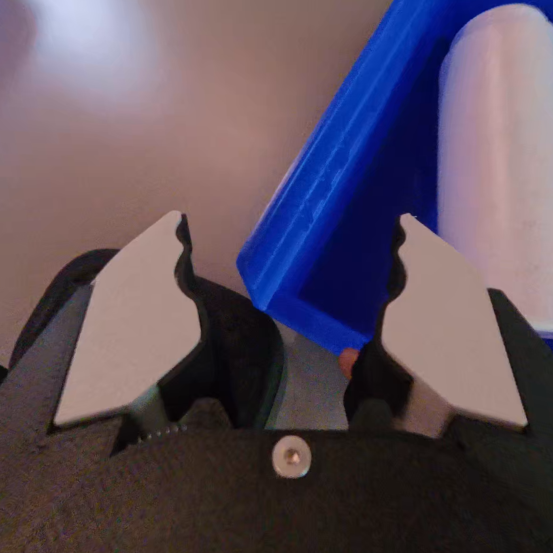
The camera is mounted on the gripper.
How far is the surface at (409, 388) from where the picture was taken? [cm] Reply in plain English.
The surface at (409, 388) has a depth from the camera of 6.8 cm.
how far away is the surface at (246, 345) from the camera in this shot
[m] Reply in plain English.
The surface at (246, 345) is at a depth of 0.219 m.
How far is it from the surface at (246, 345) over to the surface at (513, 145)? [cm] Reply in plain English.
A straight line from the surface at (246, 345) to the surface at (513, 145) would be 19.5 cm long.
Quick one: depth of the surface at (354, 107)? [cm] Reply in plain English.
The surface at (354, 107) sits 16.8 cm from the camera.
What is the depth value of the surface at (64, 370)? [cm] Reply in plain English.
Looking through the camera, the surface at (64, 370) is about 7.1 cm away.
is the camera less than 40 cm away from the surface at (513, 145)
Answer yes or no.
yes
